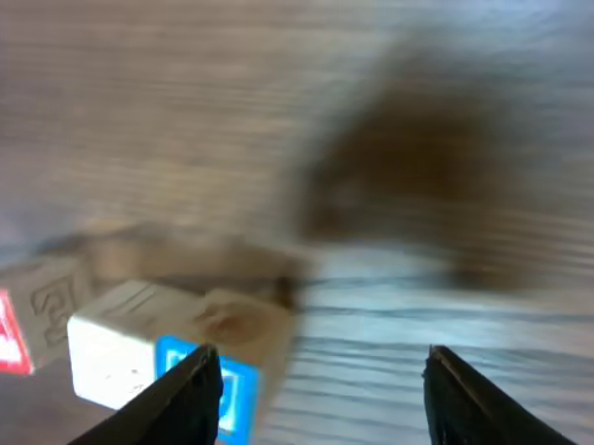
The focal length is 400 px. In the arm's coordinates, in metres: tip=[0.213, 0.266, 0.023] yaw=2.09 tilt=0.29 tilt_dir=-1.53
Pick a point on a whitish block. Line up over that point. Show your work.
Whitish block: pixel (11, 308)
Spot straight below the gripper: (346, 305)
Error right in the picture: about -0.100 m
Error up in the picture: about -0.002 m
Picture right, in the arm's axes = (cos(yaw), sin(yaw)) = (cos(2.09), sin(2.09)) = (-0.496, 0.868)
Picture up, in the arm's axes = (-sin(yaw), cos(yaw)) = (-0.868, -0.496)
Move = error right * picture right + error up * picture up = -0.100 * (-0.496, 0.868) + (-0.002) * (-0.868, -0.496) = (0.051, -0.086) m
Goal = tip + move = (0.213, 0.266) + (0.051, -0.086) = (0.264, 0.180) m
Length of the move = sqrt(0.051^2 + (-0.086)^2) = 0.100 m
Lined up before the move (within 0.02 m)? 0.100 >= 0.02, so no
